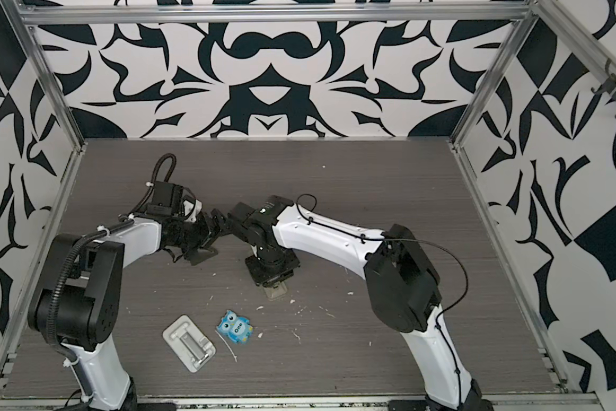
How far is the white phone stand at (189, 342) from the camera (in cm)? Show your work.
Endpoints: (171, 321), (207, 363)
Actual span: about 12.0 cm
Span in the image = sqrt((207 - 171)^2 + (363 - 321)^2) = 55 px
Focal length: about 400 px
Depth = focal length * actual span / span in the image = 400 * 12.0 / 55 = 87.3 cm
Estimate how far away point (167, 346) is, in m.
0.840
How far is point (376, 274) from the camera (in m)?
0.524
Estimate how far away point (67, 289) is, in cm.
50.6
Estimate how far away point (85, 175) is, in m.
1.195
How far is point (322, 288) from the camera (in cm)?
92.8
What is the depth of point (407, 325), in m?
0.549
